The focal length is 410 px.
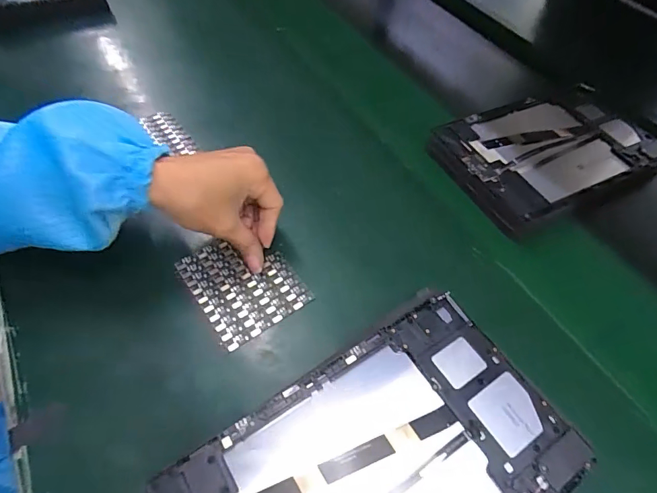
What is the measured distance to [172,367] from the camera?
320 millimetres

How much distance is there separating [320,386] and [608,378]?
0.744ft

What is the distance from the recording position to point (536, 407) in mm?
278

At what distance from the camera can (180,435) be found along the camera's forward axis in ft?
0.959

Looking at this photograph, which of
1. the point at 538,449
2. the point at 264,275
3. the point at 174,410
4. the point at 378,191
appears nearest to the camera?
the point at 538,449

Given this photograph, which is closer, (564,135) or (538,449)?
(538,449)

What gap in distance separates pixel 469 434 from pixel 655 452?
143 millimetres

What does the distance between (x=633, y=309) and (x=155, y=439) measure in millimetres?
400

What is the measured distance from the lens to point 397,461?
0.877 feet

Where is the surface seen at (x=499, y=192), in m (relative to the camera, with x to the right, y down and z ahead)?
(0.167, -0.053, 0.396)

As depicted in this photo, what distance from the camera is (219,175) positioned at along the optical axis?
31.3 cm

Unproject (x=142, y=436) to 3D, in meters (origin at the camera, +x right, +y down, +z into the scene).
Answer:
(-0.126, 0.130, 0.290)

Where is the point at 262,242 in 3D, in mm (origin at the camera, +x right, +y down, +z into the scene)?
(-55, -3, 354)

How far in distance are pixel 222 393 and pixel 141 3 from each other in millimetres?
677

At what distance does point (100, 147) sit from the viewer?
294 millimetres

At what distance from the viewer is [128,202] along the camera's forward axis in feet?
0.975

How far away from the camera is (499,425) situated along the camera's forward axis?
0.271 metres

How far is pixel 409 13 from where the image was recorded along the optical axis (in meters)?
0.816

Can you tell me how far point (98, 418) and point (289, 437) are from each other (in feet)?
0.446

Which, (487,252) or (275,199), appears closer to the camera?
(275,199)

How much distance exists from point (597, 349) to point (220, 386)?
0.301 meters

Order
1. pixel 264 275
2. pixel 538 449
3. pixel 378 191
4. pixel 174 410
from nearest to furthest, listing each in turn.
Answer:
pixel 538 449, pixel 174 410, pixel 264 275, pixel 378 191

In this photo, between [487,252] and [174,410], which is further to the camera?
[487,252]
